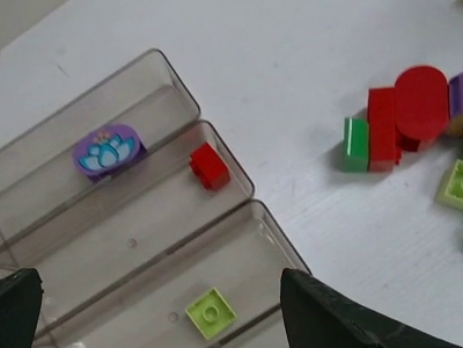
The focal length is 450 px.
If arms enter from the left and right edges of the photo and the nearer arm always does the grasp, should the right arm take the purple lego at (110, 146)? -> no
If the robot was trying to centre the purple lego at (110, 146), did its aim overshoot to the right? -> yes
